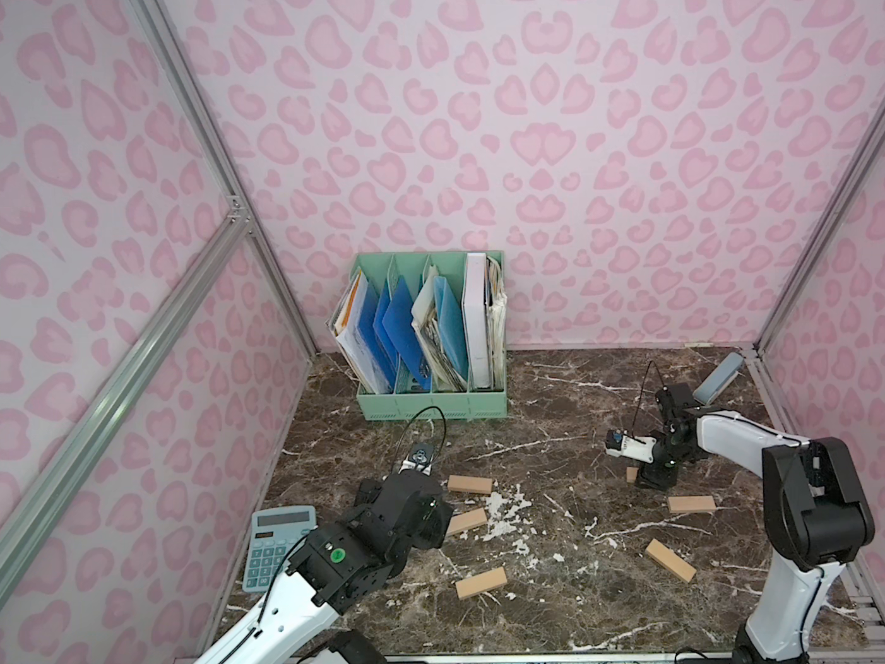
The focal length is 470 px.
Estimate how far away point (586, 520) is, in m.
0.94
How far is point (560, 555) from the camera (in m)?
0.89
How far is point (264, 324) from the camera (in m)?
1.07
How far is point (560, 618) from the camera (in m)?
0.82
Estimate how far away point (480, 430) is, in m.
1.08
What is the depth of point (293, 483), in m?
0.99
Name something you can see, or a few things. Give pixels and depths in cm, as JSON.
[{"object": "wooden block", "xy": [475, 485], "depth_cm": 98.6}, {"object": "teal calculator", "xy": [268, 526], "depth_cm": 90.3}, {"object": "blue folders in organizer", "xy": [391, 334], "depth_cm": 100.8}, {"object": "white folder in organizer", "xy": [476, 315], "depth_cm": 96.1}, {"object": "wooden block", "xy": [495, 579], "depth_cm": 85.8}, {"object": "green file organizer", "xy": [416, 335], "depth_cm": 97.3}]
